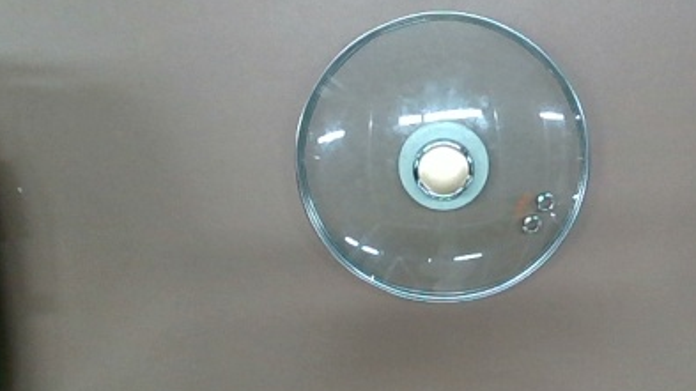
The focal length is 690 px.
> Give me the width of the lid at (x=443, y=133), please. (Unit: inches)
About 9.3 inches
